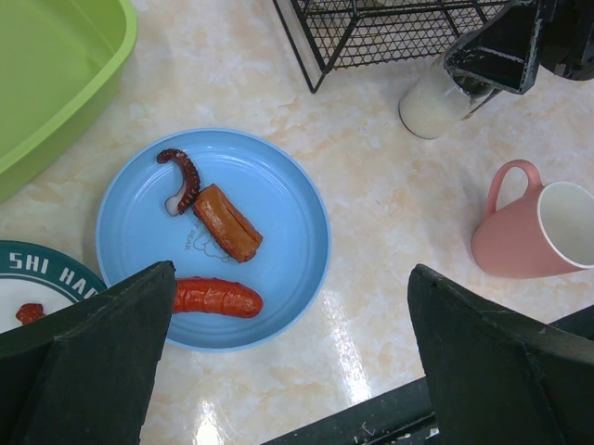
Which image half, left or right, should the arm drop a lid in so it is on the other side from the pink mug?
Options: right | left
=> left
Would the sausage have to shift right in the image to move horizontally toward the pink mug?
Options: yes | no
=> yes
Seen from the wrist camera, if the gripper carried a box over to the sausage, which way would the gripper move, left or right?
Options: right | left
=> left
